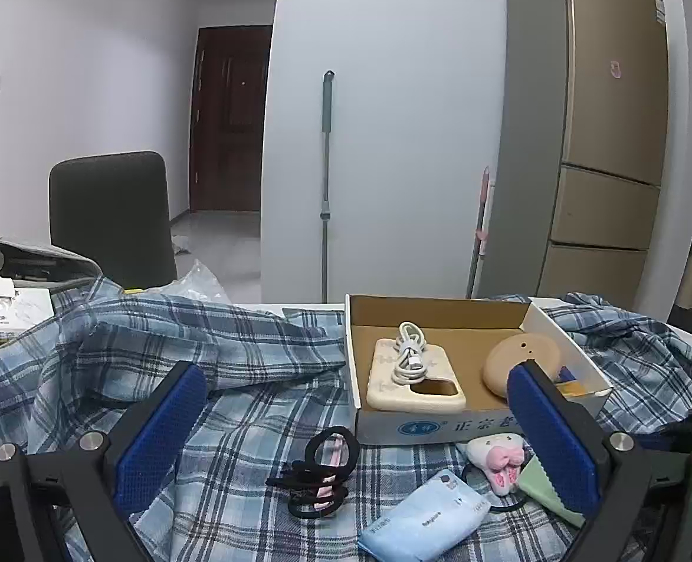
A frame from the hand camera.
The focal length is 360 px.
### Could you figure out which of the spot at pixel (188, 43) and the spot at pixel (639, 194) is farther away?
spot at pixel (188, 43)

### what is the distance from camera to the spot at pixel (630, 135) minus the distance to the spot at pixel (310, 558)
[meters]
0.688

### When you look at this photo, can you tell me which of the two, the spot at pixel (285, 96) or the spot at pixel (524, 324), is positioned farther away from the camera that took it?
spot at pixel (285, 96)

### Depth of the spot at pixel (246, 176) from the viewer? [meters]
3.788

